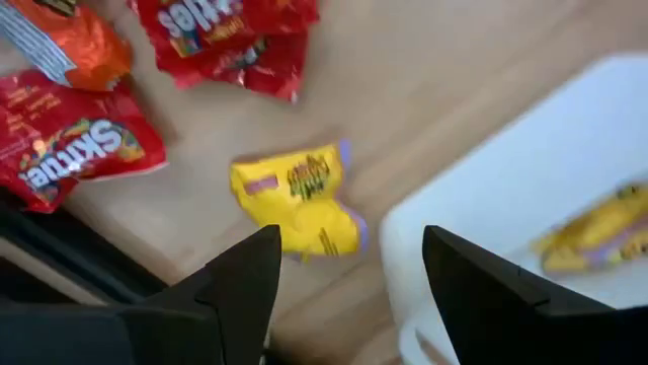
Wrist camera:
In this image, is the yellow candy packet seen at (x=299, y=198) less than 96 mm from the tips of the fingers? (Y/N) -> Y
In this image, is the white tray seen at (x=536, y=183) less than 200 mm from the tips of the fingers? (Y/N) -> Y
